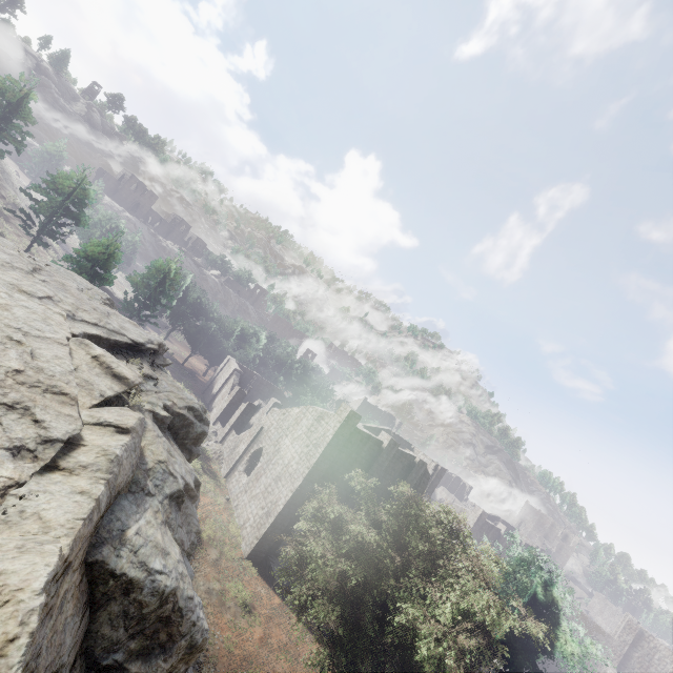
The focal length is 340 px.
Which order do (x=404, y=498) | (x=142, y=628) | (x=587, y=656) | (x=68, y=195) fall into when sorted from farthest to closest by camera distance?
(x=68, y=195) → (x=587, y=656) → (x=404, y=498) → (x=142, y=628)

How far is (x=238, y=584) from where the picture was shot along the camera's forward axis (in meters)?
20.6

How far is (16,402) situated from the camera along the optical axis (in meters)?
4.96

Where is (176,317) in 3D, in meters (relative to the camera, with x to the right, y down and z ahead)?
(-25.78, -3.13, 54.09)

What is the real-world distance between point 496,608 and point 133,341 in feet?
53.6

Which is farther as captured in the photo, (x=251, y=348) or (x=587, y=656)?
(x=251, y=348)

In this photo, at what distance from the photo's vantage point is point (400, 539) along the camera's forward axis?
623 inches

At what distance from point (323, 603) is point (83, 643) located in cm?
1150

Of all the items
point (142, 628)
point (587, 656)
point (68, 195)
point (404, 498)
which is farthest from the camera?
point (68, 195)

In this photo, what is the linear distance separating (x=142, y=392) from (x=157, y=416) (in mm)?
1159

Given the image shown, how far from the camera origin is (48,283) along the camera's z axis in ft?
33.2

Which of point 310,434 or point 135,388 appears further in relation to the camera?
point 310,434

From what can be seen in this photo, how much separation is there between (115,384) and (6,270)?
14.3ft

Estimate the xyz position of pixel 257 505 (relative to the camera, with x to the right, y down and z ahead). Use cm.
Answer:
(-623, 1324, 2641)

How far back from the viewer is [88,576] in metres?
4.50

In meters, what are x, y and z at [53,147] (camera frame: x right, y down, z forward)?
(-54.06, -36.01, 64.19)

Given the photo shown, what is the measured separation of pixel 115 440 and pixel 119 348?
6691 millimetres

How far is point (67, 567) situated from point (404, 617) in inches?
444

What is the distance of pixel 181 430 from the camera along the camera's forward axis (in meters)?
11.3

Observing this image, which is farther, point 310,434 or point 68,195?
point 68,195

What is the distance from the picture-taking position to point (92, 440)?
18.4 feet

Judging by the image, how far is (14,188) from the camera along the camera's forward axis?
150 feet

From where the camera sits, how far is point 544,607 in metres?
24.8
